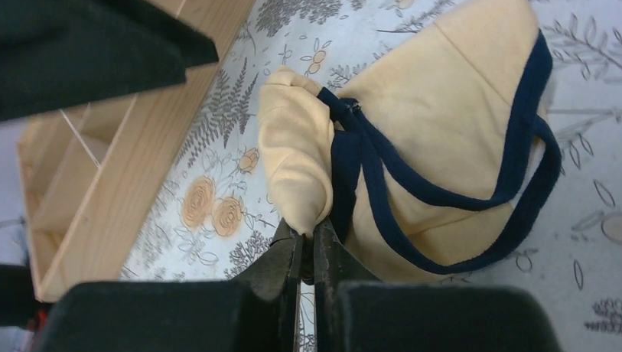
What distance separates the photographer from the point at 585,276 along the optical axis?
0.100m

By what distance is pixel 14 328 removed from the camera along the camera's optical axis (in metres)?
0.371

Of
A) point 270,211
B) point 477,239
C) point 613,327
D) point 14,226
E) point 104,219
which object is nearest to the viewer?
point 613,327

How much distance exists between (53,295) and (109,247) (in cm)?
5.3

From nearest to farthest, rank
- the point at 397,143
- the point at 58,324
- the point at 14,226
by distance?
the point at 58,324, the point at 397,143, the point at 14,226

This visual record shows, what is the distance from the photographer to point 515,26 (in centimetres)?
12.9

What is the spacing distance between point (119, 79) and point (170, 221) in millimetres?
173

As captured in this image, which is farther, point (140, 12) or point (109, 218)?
point (109, 218)

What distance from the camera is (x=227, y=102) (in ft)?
0.859

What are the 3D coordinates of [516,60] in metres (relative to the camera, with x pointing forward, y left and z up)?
(0.128, -0.079, 0.045)

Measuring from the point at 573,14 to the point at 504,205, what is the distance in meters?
0.078

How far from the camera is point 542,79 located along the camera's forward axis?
4.82 inches

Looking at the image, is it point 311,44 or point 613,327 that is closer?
point 613,327

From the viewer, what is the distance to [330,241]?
110 mm

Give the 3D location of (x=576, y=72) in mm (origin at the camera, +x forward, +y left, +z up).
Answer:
(119, -96, 37)

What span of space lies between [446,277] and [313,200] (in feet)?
0.192

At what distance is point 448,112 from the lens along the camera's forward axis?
139 millimetres

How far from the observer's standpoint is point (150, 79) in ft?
0.360

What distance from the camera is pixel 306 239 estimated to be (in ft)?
0.377

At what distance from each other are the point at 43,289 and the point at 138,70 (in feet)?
0.792

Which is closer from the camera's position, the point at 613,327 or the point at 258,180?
the point at 613,327

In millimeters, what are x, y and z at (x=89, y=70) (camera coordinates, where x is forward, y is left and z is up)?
(105, 71, 34)

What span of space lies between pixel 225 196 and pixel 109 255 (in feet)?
0.433
